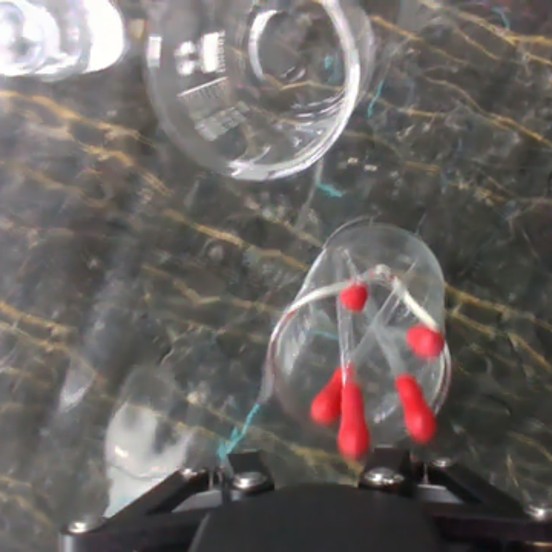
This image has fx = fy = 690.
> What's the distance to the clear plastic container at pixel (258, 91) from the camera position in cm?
37.9cm.
